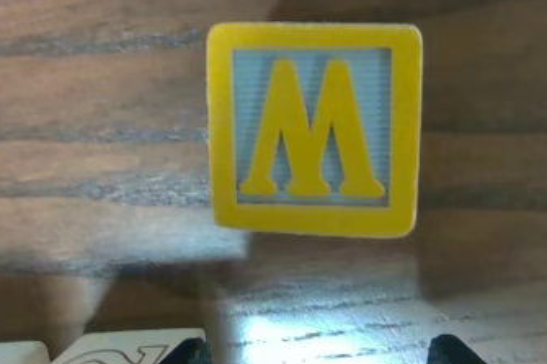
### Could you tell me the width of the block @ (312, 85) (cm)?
3.0 cm or so.

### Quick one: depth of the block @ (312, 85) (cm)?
7.5 cm, roughly.

